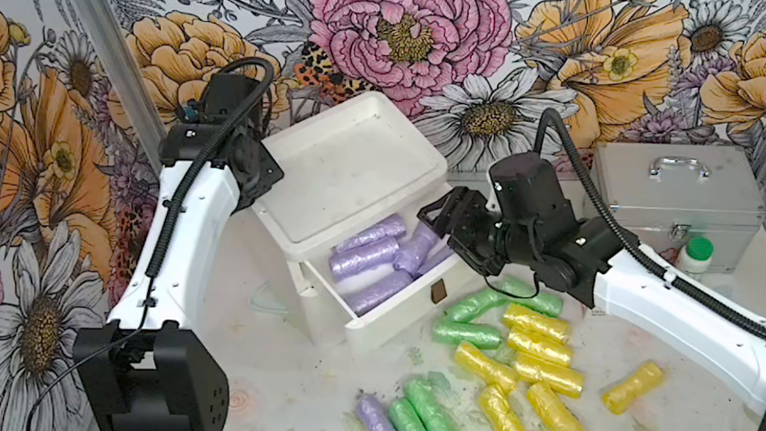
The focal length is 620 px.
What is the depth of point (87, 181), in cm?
97.3
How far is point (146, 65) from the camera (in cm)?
107.8
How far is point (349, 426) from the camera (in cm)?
91.1
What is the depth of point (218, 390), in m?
0.548
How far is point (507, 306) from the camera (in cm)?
102.4
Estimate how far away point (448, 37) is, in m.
1.039
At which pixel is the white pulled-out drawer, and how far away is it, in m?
(311, 272), 0.816 m
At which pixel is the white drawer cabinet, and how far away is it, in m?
(328, 163), 0.933 m
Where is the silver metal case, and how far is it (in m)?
(652, 188), 1.014 m
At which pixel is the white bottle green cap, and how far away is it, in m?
(695, 257), 1.000 m
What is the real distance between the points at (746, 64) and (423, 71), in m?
0.570
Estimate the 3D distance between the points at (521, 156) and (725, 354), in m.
0.281
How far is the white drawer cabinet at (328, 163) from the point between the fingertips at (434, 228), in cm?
21.7
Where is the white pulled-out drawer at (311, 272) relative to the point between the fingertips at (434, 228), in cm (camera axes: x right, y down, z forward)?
-16.3, 5.8, -1.1
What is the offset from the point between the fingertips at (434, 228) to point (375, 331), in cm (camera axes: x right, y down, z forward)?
-7.3, 13.0, -5.3
